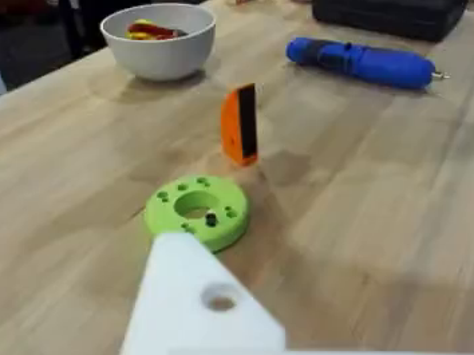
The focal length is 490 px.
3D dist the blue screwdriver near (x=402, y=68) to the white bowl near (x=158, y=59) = 306 millimeters
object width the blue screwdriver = 44 millimeters
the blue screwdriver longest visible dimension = 221 millimeters
